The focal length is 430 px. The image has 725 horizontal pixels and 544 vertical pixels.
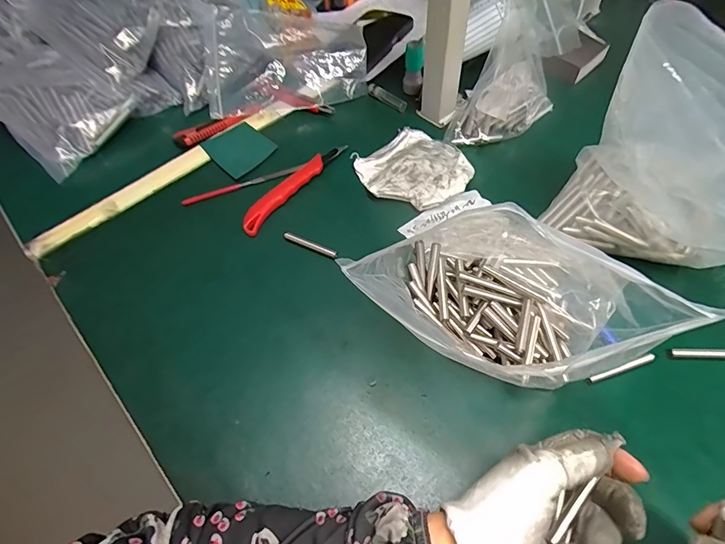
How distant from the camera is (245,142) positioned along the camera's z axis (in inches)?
20.49

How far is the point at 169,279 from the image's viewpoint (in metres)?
0.41

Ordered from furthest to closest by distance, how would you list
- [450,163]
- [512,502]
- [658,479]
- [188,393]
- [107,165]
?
[107,165] → [450,163] → [188,393] → [658,479] → [512,502]

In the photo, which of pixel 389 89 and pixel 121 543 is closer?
pixel 121 543

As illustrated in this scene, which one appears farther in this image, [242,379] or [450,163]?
[450,163]

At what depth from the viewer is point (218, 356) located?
14.58 inches

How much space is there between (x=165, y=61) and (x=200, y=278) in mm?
368

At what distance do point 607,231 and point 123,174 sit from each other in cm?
57.5

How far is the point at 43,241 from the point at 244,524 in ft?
1.23

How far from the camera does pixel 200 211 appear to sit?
456 mm

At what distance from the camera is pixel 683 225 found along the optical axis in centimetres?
30.3

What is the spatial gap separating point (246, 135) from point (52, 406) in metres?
1.53

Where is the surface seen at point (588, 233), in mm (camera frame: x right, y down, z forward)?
(207, -36, 392)

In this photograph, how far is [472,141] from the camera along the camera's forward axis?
1.613 ft

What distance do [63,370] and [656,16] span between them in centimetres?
179.1

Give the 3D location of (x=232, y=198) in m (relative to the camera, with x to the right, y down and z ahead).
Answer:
(-0.141, -0.079, 0.464)

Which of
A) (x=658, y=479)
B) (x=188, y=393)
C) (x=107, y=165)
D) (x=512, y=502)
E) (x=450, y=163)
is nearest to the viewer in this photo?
(x=512, y=502)

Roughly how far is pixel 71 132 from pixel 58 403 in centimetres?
143.4

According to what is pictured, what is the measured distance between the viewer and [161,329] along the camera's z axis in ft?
1.27

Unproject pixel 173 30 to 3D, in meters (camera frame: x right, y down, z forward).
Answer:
(-0.253, -0.324, 0.575)

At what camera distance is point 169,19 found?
57.2 cm

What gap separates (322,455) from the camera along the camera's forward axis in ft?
1.05

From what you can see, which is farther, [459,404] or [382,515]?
[459,404]
